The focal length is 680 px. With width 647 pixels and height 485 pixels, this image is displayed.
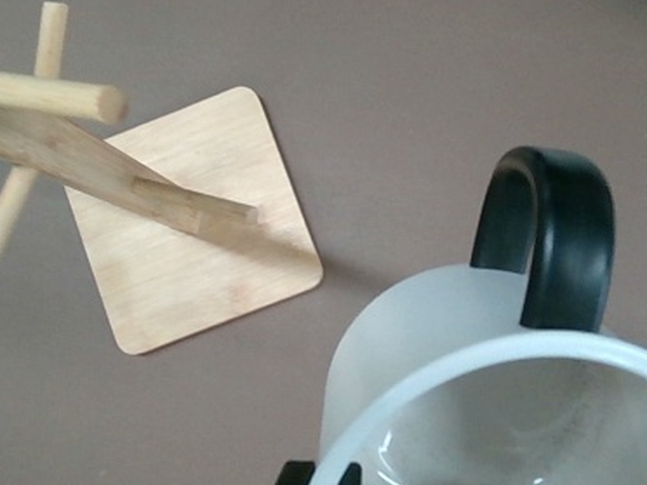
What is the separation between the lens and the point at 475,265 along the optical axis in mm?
176

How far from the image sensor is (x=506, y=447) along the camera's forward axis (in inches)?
7.80

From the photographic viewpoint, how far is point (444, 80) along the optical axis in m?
0.500

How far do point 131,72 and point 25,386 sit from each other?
251 mm

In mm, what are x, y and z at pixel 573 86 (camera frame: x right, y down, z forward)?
(183, -115, 489)

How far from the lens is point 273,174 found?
498mm

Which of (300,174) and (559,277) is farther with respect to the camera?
(300,174)

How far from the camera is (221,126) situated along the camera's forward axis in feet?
1.665

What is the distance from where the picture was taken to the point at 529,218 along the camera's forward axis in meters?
0.158

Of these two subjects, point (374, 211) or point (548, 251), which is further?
point (374, 211)

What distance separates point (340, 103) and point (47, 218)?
23.9 centimetres

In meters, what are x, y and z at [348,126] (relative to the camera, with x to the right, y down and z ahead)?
(0.019, -0.086, 0.505)

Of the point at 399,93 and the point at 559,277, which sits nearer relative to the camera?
the point at 559,277

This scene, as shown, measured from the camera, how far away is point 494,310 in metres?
0.139

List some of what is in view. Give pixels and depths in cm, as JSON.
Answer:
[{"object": "handle", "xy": [546, 233], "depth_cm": 12.3}]

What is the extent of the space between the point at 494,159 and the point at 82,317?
0.328 metres

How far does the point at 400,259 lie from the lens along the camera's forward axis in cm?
48.9

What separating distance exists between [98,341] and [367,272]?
20.8 centimetres
